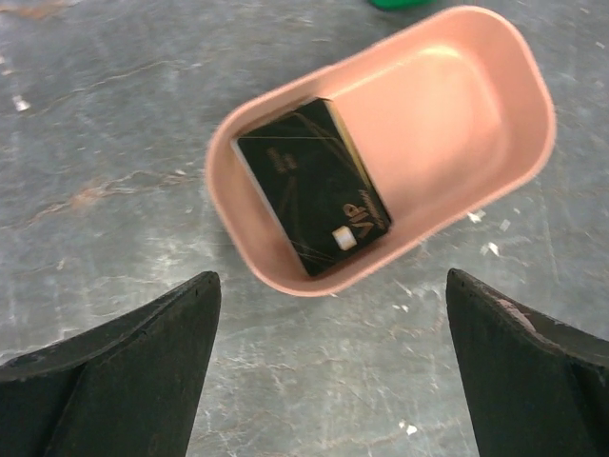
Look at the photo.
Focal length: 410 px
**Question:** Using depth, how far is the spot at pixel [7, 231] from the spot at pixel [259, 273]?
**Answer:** 0.137 m

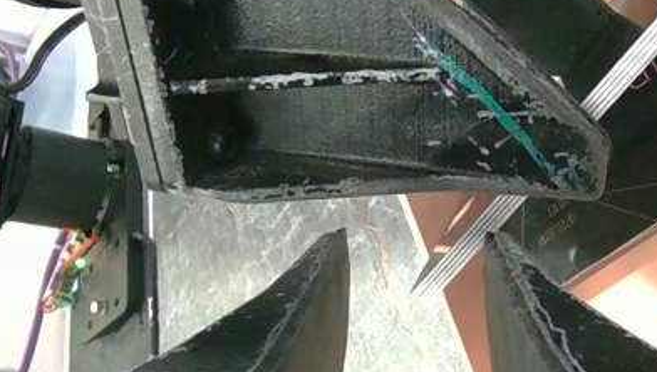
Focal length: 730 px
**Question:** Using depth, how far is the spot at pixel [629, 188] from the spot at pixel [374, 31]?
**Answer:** 0.100 m

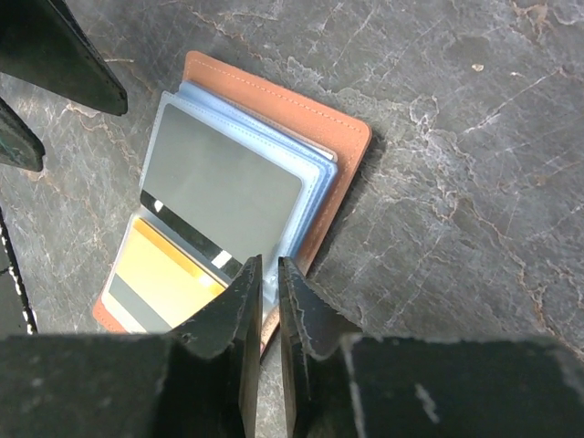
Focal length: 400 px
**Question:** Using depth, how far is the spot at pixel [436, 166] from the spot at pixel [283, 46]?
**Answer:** 0.087 m

